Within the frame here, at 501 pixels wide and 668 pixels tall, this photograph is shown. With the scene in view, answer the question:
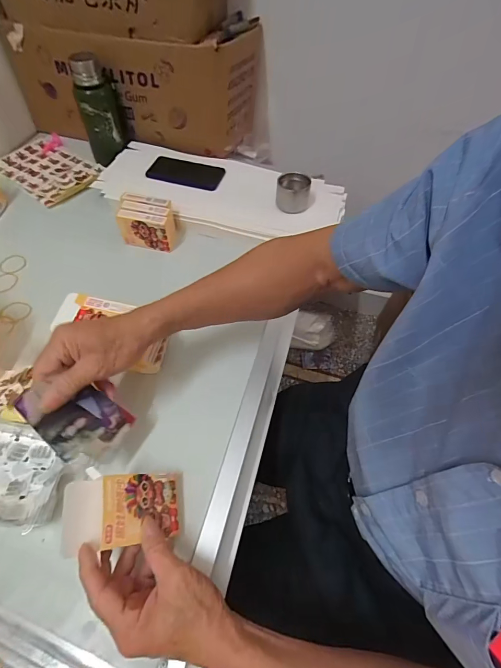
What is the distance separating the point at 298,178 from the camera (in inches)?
27.37

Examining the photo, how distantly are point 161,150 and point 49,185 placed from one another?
270 millimetres

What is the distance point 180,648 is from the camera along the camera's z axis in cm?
29.5

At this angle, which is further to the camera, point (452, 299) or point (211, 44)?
point (211, 44)

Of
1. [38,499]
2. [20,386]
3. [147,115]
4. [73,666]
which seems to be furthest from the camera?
[147,115]

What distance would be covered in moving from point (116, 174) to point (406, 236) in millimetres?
692

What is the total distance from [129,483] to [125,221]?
455 millimetres

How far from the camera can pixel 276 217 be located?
2.362 feet

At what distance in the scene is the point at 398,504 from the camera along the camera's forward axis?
0.31 m

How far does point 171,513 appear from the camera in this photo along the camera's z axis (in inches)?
15.21

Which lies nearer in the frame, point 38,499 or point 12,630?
point 12,630

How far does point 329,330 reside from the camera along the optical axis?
1419mm

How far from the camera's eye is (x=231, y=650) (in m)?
0.29

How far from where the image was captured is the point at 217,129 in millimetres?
919

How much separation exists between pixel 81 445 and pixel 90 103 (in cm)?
73.7

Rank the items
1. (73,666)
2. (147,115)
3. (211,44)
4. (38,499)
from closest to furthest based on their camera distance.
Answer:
(73,666)
(38,499)
(211,44)
(147,115)

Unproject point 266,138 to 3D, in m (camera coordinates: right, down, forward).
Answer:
(0.045, -0.577, 1.037)

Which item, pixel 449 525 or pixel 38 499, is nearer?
pixel 449 525

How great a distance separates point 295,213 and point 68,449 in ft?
1.86

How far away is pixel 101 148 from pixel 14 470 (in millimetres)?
765

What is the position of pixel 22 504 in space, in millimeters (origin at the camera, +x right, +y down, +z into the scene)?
(-259, 194, 389)

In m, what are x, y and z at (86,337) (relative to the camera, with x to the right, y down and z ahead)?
(-0.169, 0.004, 0.355)

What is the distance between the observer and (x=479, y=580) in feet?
0.74
